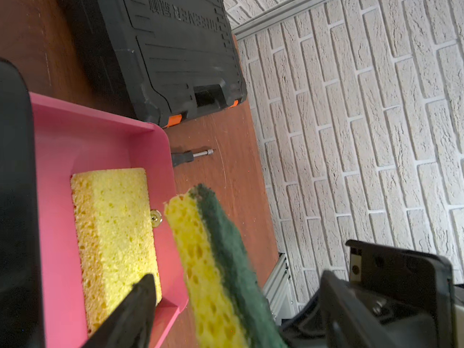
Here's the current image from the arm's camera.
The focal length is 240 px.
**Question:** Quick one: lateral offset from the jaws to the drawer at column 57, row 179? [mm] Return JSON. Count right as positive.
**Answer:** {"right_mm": -118}

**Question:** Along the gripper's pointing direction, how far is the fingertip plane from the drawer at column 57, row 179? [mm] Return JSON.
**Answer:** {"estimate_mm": 67}

